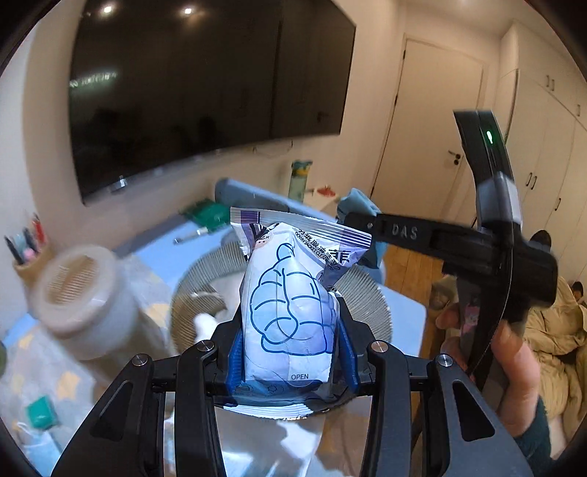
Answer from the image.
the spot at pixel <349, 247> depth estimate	11 cm
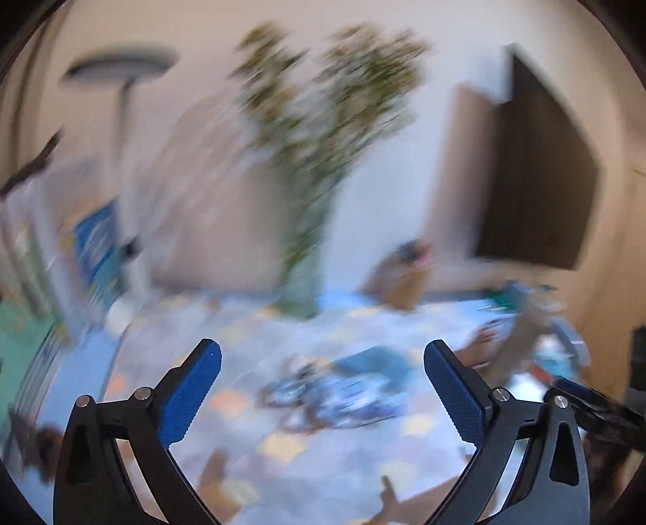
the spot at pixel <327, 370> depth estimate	36 cm
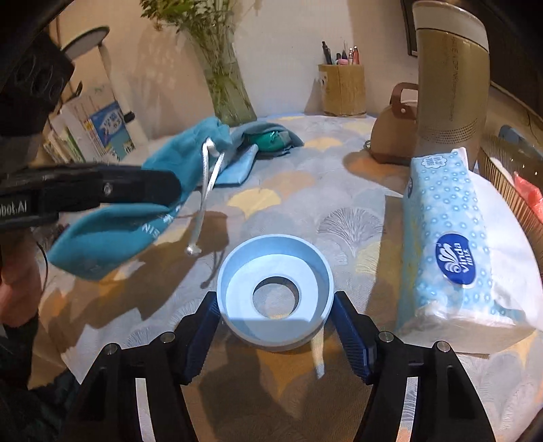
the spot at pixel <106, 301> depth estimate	17 cm
